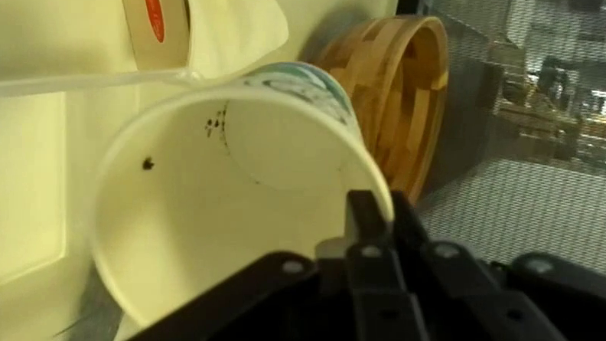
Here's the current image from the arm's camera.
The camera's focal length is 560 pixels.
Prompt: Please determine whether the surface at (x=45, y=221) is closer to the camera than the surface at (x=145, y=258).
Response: nope

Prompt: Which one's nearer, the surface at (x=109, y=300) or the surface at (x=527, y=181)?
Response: the surface at (x=109, y=300)

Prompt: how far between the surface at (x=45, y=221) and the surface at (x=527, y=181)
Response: about 32.2 in

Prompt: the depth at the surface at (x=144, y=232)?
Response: about 7.1 in

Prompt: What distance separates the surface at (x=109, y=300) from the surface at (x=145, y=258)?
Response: about 14.9 in

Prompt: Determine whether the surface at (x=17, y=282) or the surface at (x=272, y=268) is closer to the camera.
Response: the surface at (x=272, y=268)

